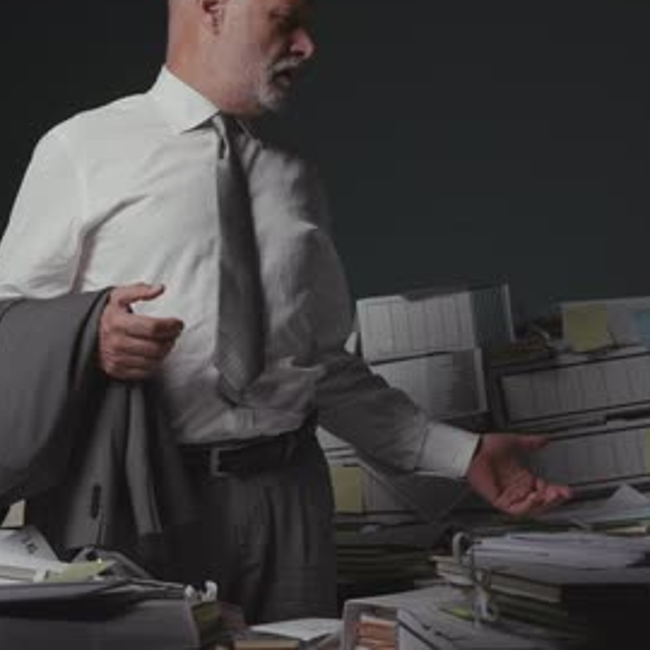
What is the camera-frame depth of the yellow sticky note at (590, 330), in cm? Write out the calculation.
Edges: (561, 327), (610, 327)
Physical span parallel to the image plane ≈ 9.4 cm
Apparent span = 610 - 561 = 49 px
Focal length ≈ 1580 px
Distance = focal length × physical span / apparent span = 1580 × 9.4 / 49 = 303.1 cm
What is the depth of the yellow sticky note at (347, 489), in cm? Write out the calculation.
Edges: (349, 464), (349, 514)
Physical span parallel to the image plane ≈ 9.9 cm
Apparent span = 514 - 464 = 50 px
Distance = focal length × physical span / apparent span = 1580 × 9.9 / 50 = 312.8 cm
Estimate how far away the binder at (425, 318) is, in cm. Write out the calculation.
Edges: (355, 331), (513, 313)
Physical span parallel to the image plane ≈ 31.8 cm
Apparent span = √((513 - 355)² + (331 - 313)²) = 159 px
Distance = focal length × physical span / apparent span = 1580 × 31.8 / 159 = 316.0 cm
